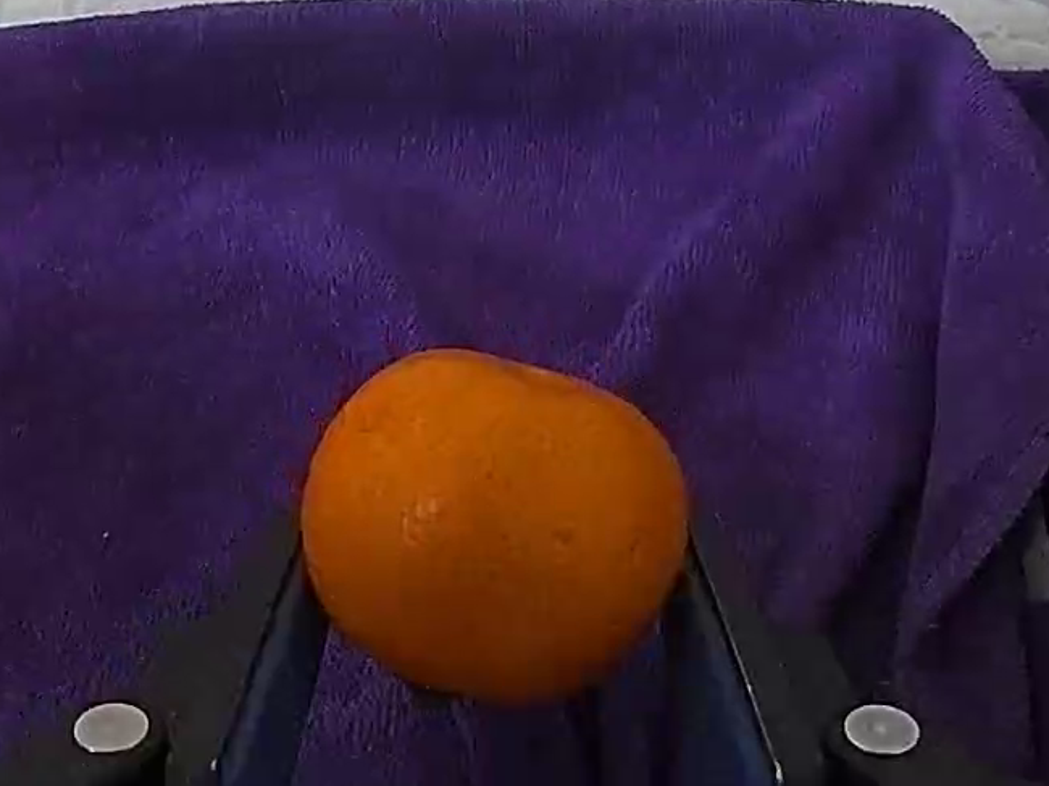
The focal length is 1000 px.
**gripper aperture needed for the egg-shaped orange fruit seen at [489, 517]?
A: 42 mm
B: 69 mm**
A: 42 mm

